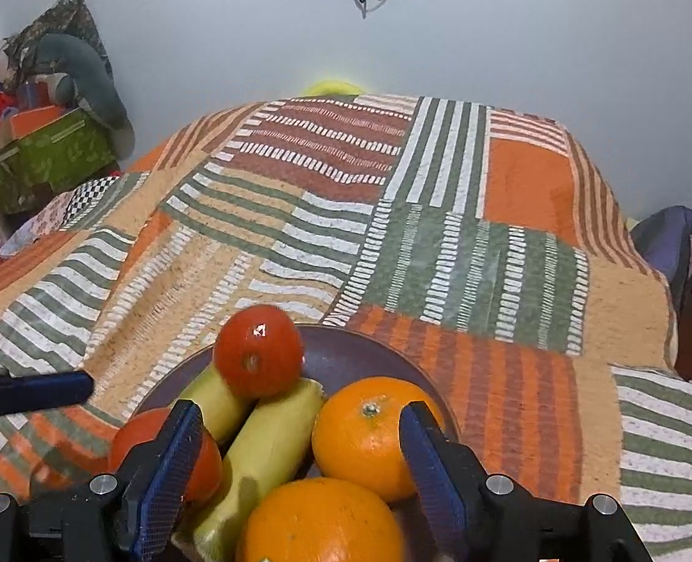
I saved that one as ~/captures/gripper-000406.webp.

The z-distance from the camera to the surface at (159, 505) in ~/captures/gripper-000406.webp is 6.8 centimeters.
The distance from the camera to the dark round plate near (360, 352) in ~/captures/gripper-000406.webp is 23.5 centimeters.
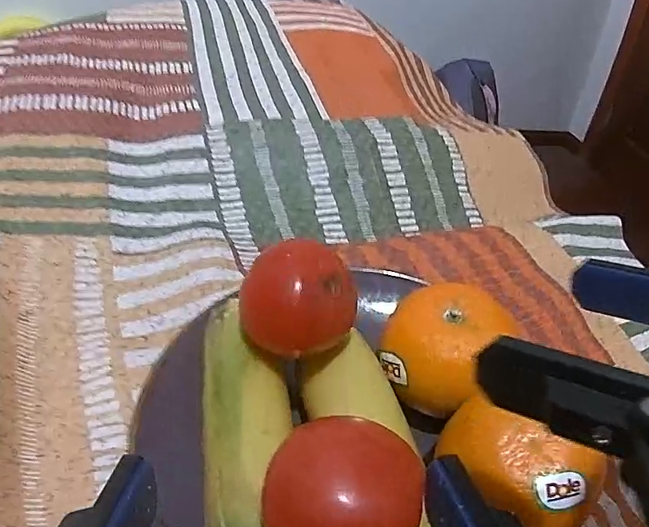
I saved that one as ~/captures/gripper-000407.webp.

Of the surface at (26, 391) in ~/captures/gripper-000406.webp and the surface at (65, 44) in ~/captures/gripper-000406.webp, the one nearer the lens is the surface at (26, 391) in ~/captures/gripper-000406.webp.
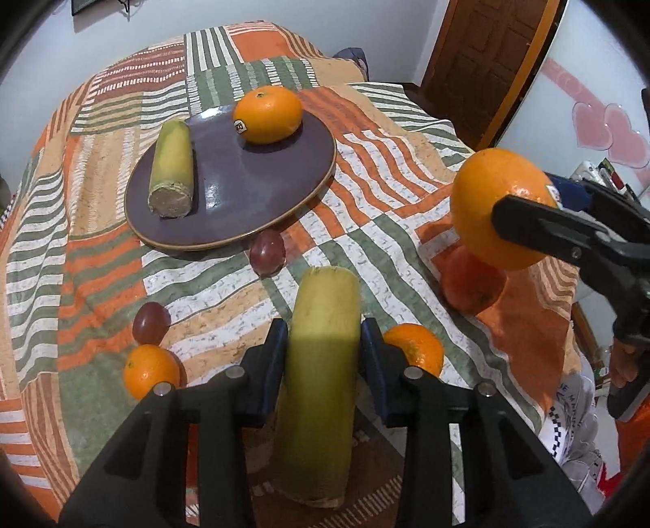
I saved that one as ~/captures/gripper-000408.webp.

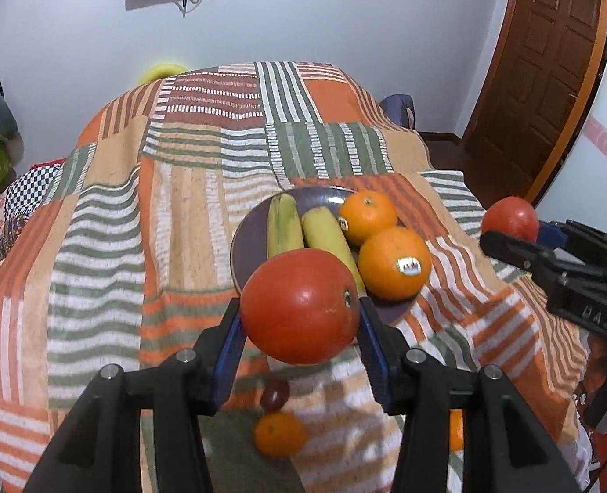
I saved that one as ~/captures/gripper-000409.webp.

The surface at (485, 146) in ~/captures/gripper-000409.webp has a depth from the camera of 163.0 centimeters.
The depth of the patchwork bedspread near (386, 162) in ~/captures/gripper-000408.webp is 21.7 centimeters.
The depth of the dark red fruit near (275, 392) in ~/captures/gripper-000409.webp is 17.1 centimeters.
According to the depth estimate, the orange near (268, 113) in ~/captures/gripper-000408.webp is 17.8 centimeters from the camera.
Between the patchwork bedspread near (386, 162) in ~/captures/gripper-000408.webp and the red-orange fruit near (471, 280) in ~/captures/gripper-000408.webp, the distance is 14.1 centimeters.
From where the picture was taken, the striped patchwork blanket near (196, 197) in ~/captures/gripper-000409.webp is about 31.5 centimeters away.
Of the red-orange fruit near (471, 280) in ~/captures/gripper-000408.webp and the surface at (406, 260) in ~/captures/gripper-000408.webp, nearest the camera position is the red-orange fruit near (471, 280) in ~/captures/gripper-000408.webp.
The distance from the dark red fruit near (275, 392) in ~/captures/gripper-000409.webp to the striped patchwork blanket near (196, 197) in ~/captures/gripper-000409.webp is 24.6 centimeters.
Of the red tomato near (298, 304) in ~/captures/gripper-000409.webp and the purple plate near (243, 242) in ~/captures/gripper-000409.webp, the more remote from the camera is the purple plate.
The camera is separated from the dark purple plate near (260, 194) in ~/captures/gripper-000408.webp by 17.9 centimeters.
